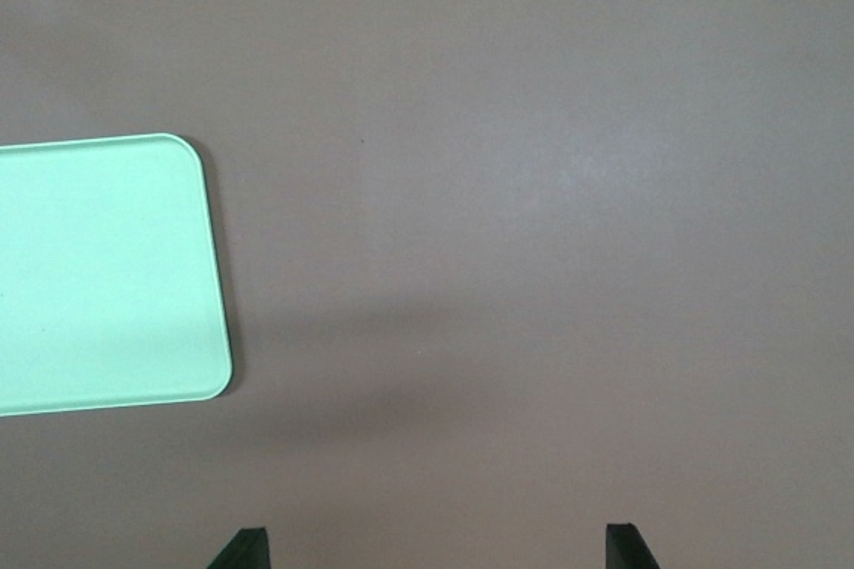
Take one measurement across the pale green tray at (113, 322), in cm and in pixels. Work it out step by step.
Actual span ~ 26.9 cm
Edge pixels: (96, 138), (117, 405)
Span in the image = sqrt((117 - 96)**2 + (405 - 138)**2) = 268 px
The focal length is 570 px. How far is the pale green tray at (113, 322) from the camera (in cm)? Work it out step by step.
Depth = focal length * actual span / span in the image = 570 * 26.9 / 268 = 57.2 cm
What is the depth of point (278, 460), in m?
0.608
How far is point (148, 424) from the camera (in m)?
0.602
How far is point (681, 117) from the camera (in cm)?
54.6
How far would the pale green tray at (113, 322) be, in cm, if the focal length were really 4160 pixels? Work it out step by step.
Depth = focal length * actual span / span in the image = 4160 * 26.9 / 268 = 417.6 cm
